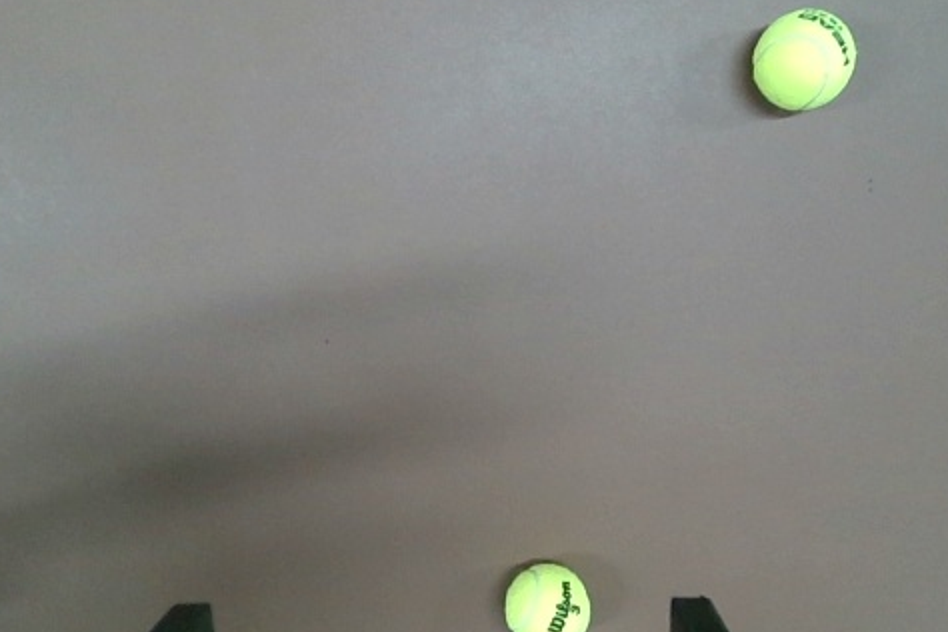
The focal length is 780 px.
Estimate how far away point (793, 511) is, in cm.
64.1
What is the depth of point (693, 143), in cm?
57.4
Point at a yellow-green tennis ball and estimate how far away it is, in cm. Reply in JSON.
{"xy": [549, 611], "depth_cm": 59.4}
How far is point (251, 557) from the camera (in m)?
0.638
